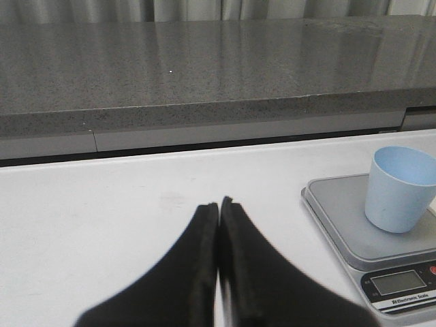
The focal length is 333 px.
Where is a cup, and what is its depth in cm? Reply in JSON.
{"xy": [398, 188], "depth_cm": 34.7}
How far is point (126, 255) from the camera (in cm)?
41.1
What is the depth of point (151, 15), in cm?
106.1
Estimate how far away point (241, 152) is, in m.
0.603
